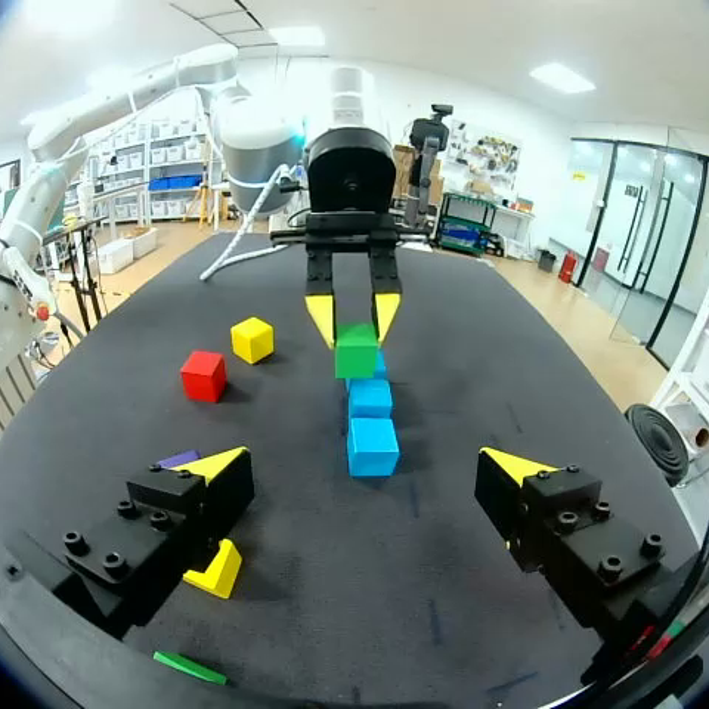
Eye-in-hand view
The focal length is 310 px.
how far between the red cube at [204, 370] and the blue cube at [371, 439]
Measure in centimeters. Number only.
14.2
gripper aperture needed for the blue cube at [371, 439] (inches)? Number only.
1.3
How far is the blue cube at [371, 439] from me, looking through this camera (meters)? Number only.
0.197
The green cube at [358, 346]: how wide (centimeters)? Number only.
2.9
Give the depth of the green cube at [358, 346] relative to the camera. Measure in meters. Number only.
0.216
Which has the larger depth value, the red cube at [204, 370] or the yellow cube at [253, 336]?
yellow cube
